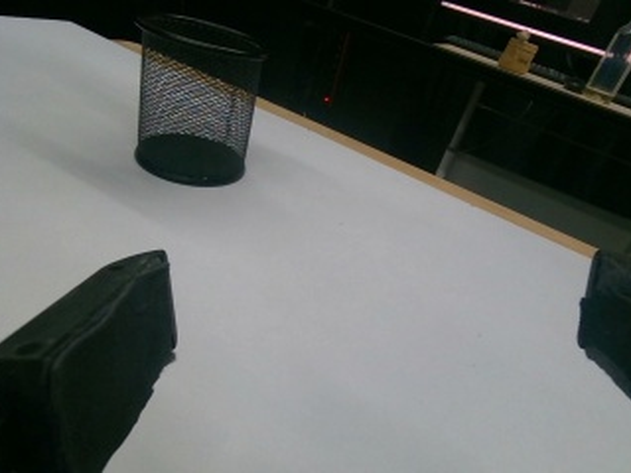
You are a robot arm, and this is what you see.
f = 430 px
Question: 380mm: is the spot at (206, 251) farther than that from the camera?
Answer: no

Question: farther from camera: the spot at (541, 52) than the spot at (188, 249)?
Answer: yes

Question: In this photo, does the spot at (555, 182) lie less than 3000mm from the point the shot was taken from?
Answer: yes

